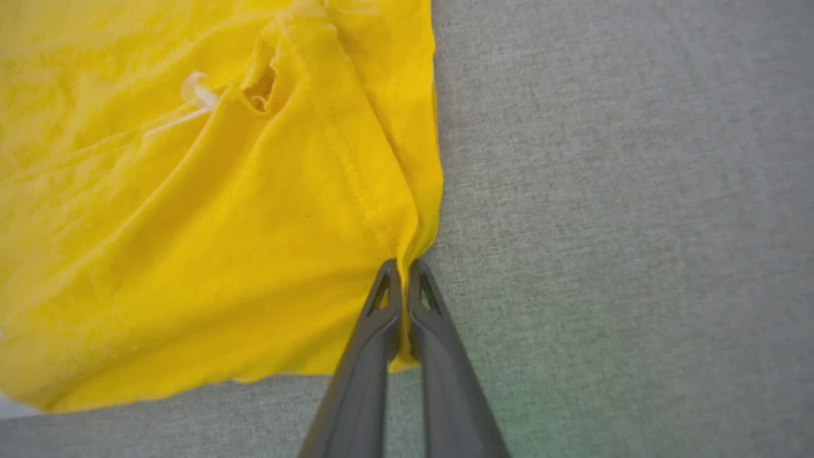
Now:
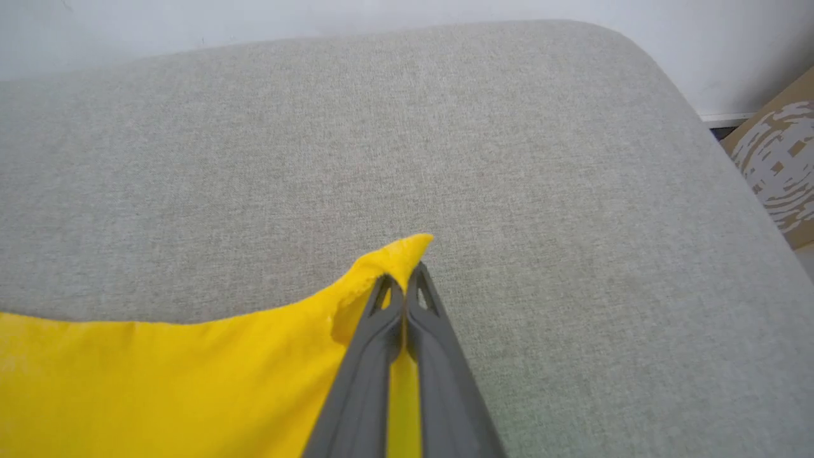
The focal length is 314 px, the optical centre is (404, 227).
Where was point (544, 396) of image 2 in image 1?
[617, 23]
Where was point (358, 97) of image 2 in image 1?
out of view
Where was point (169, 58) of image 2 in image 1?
out of view
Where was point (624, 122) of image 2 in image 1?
out of view
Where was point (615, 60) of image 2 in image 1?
out of view
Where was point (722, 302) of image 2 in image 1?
out of view
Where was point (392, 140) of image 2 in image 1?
out of view
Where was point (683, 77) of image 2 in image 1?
out of view
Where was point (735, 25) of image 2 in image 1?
out of view
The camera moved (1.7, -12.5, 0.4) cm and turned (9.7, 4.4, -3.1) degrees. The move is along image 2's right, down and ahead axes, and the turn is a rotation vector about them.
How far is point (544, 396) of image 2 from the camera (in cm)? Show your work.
Match in image 1: (617, 23)
Lens distortion: small
Without the rotation = (617, 23) rotated by (-9.7, -4.4, 3.1) degrees = (576, 108)
Parallax in y = 108 - 396 = -288 px
Pixels from centre = 108 - 227 = -119 px
Depth = (focal length × move down - pixels from centre × move ahead) / parallax = (314 × (-12.5) - (-119) × 0.4) / (-288) = (-3925 - (-47.6)) / (-288) = -3877.4 / (-288) = 13.5 cm
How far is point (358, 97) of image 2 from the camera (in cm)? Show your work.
Match in image 1: out of view, so can't triangulate
Estimated depth ≈ 21.3 cm
